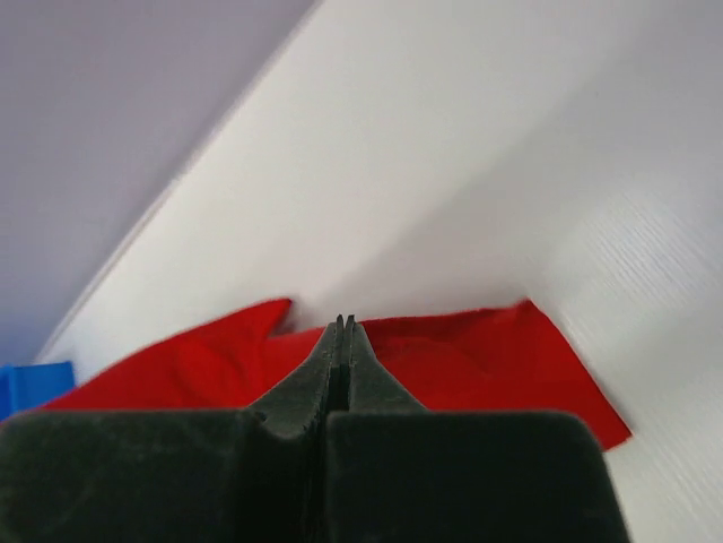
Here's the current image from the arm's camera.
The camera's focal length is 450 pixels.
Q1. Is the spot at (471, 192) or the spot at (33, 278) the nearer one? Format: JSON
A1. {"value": "spot at (471, 192)"}

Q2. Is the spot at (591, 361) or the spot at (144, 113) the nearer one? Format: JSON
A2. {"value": "spot at (591, 361)"}

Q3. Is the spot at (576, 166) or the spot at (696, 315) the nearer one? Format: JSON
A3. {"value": "spot at (696, 315)"}

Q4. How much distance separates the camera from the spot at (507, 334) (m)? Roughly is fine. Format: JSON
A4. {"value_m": 0.36}

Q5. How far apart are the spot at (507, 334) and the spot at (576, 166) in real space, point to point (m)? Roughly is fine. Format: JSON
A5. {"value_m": 0.14}

